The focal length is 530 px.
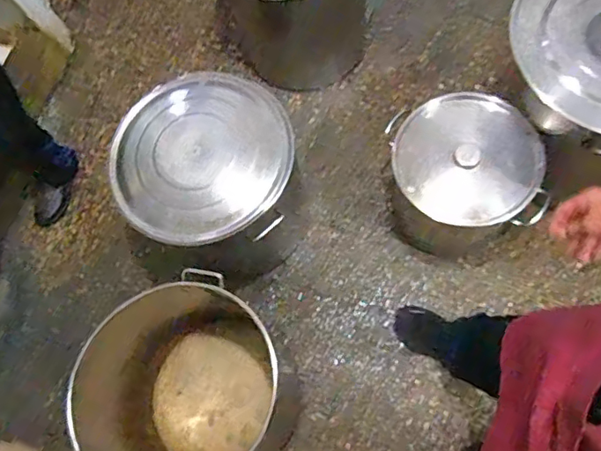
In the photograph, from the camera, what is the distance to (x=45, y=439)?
1.537 meters

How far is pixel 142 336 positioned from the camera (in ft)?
5.064

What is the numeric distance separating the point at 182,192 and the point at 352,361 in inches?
26.70

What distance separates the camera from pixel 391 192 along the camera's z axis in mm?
1645

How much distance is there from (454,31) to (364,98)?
396 millimetres

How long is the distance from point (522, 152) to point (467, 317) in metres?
0.476

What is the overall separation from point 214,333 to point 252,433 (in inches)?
11.93

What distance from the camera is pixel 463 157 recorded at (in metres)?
1.310

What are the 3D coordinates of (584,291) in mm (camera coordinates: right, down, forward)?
(806, 186, 1506)

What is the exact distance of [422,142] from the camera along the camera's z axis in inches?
51.41

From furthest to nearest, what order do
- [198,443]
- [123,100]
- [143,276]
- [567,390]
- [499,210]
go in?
[123,100] > [143,276] > [198,443] > [499,210] > [567,390]

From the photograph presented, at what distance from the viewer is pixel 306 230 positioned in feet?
5.431

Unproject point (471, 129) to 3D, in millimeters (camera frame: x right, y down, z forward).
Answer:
(423, -236, 1310)

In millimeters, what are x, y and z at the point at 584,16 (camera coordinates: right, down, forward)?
(665, -490, 1243)

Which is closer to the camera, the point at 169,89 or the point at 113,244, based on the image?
the point at 169,89

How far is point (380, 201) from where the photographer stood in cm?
164.6

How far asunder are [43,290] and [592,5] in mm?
1735

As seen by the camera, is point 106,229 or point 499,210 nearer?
point 499,210

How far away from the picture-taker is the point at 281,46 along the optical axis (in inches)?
73.86

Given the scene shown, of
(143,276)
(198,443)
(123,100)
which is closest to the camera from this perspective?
(198,443)

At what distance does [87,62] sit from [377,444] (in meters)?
1.595

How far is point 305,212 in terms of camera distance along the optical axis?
5.465 ft

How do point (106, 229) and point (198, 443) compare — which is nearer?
point (198, 443)
